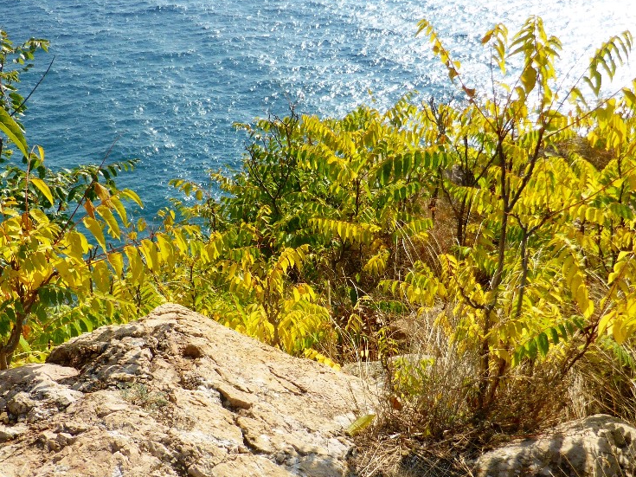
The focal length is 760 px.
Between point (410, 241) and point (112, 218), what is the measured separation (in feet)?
15.8

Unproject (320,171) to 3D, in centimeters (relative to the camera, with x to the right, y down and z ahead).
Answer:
(4, -80, 926)

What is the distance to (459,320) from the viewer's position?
14.4 feet

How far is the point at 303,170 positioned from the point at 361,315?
354 centimetres

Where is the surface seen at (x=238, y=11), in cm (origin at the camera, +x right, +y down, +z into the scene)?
(-253, -726, 2501)

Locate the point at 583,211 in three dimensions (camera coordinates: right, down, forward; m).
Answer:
(1.76, -0.18, 4.96)

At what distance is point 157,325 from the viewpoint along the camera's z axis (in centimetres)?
414

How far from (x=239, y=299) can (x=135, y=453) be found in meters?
3.67

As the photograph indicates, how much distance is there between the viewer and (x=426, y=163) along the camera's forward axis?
6.75 metres

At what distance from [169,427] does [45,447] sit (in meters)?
0.54

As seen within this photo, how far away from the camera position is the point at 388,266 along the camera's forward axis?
27.1ft

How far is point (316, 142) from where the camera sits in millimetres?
10384

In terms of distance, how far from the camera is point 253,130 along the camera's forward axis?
431 inches

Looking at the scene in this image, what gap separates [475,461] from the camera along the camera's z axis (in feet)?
12.9

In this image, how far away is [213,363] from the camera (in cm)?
408

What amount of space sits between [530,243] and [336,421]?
9.37 feet

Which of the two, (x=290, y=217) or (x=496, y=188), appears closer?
(x=496, y=188)

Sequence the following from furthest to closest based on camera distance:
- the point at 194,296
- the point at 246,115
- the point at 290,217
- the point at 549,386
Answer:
the point at 246,115, the point at 290,217, the point at 194,296, the point at 549,386

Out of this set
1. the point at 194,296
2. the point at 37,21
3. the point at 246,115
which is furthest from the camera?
the point at 37,21

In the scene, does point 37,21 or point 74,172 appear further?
point 37,21

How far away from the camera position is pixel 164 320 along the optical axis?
165 inches

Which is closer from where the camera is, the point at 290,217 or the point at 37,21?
the point at 290,217

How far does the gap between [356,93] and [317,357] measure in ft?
50.7
